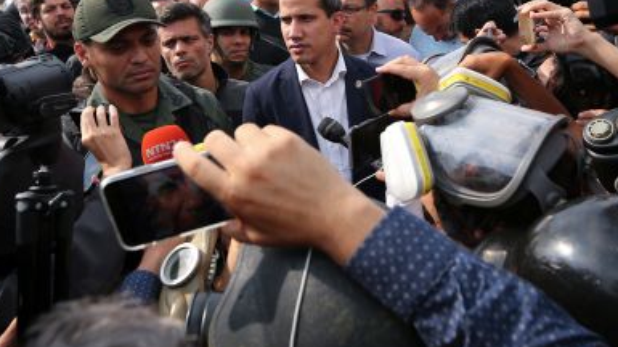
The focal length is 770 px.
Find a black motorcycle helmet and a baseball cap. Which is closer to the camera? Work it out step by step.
Black motorcycle helmet: at (610, 259), depth ≈ 96.4 cm
Baseball cap: at (111, 13), depth ≈ 178.8 cm
Compare the depths: 96.4 < 178.8
Answer: black motorcycle helmet
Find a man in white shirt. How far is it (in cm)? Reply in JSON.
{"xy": [313, 74], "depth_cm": 207.5}
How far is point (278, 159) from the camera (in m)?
0.832
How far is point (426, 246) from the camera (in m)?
0.823
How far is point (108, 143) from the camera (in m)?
1.415
